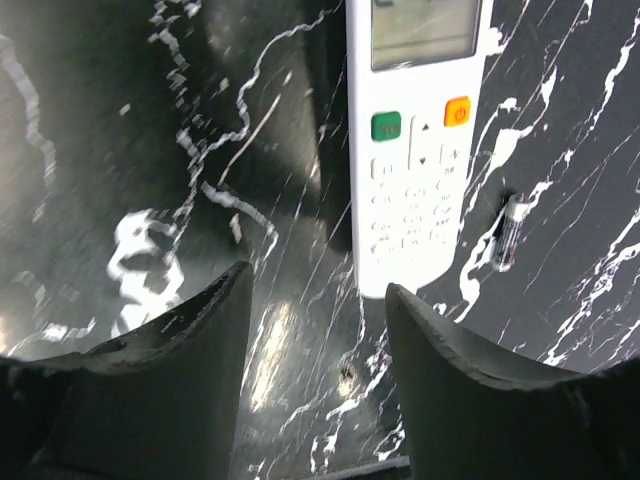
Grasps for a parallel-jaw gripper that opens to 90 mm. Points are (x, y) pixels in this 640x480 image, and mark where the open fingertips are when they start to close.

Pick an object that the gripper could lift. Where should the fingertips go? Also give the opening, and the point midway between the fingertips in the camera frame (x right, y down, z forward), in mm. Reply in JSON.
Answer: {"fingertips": [[481, 239], [525, 225]], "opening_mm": 29, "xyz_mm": [95, -6, 206]}

